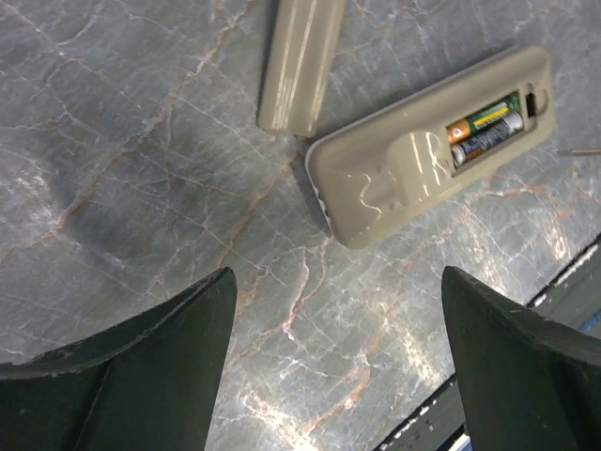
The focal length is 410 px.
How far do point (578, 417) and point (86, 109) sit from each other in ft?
0.503

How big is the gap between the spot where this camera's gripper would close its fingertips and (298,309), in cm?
4.8

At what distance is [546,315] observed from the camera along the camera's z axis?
0.872ft

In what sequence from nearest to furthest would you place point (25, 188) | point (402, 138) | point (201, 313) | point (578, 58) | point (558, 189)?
1. point (201, 313)
2. point (25, 188)
3. point (402, 138)
4. point (578, 58)
5. point (558, 189)

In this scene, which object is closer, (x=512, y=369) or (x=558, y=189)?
(x=512, y=369)

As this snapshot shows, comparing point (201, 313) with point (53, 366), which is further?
point (201, 313)

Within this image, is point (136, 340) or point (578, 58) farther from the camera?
point (578, 58)

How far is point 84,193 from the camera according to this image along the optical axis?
0.145 meters

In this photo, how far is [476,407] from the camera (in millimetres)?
105

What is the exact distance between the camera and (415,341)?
0.736 feet

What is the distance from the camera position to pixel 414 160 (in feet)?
0.537

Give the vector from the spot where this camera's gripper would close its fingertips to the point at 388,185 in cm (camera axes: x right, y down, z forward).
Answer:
(2.2, -3.5, 1.4)

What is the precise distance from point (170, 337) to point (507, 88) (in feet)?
0.555

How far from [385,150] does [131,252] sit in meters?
0.103

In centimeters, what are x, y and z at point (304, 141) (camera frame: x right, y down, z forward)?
(0.2, -3.5, 16.8)

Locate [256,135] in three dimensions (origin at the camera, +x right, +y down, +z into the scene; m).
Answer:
(-0.016, -0.035, 0.161)

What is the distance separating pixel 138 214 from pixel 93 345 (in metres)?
0.076

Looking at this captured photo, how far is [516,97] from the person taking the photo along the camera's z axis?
0.179m

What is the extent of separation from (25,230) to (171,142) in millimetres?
55

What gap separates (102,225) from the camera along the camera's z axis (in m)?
0.150

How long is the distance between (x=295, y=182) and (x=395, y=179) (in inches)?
1.64

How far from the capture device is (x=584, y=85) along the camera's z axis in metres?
0.219

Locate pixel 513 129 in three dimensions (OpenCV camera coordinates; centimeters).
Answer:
(10.1, -4.6, 18.3)

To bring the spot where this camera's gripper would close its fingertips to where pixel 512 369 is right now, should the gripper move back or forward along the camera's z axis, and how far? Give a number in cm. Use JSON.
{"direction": "back", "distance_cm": 6.6}

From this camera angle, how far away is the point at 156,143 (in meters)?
0.149

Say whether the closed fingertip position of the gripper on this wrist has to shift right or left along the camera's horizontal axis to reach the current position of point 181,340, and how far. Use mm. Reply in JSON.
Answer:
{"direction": "left", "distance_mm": 42}

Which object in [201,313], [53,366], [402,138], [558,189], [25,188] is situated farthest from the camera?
[558,189]
